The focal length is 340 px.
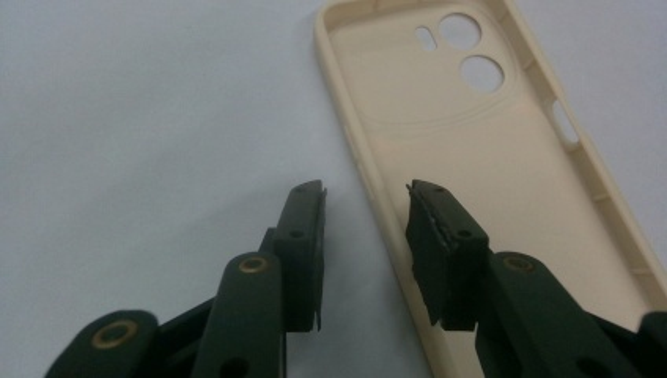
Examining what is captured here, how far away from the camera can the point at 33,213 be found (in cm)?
10.5

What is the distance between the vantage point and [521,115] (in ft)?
0.436

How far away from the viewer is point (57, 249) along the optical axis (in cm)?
10.3

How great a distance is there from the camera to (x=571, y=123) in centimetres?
13.2

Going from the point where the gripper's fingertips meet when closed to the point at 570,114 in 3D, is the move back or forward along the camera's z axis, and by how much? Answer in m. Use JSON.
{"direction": "forward", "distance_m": 0.019}

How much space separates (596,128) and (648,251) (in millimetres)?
50

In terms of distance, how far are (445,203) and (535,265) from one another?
0.023m

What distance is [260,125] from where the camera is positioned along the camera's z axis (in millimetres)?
121

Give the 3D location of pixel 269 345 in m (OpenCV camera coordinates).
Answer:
(-0.009, 0.023, 0.049)

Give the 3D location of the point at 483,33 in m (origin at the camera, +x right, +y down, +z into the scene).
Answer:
(0.063, -0.065, 0.142)

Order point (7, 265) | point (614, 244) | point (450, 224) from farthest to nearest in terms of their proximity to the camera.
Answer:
point (614, 244) → point (7, 265) → point (450, 224)

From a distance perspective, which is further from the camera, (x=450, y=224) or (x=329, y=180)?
(x=329, y=180)

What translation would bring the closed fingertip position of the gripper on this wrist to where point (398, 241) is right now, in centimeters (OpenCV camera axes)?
(1.1, 0.9, -0.5)

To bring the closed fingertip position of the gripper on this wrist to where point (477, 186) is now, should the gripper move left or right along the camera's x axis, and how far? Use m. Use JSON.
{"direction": "right", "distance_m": 0.042}

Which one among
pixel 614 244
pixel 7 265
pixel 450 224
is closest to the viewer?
pixel 450 224

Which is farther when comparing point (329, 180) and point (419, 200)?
point (329, 180)

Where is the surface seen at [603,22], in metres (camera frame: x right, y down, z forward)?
(0.121, -0.075, 0.152)

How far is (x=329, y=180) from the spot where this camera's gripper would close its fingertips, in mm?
16

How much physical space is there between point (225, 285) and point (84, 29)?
0.122 m

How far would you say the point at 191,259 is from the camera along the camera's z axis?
0.107m

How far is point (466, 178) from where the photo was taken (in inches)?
4.86

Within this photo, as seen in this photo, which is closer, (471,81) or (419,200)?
(419,200)

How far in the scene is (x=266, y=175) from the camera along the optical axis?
0.382 ft

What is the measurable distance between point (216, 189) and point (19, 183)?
0.061 metres

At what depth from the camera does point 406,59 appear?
5.30 inches

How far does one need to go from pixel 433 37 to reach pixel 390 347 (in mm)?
118

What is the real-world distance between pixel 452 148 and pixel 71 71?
0.139 metres
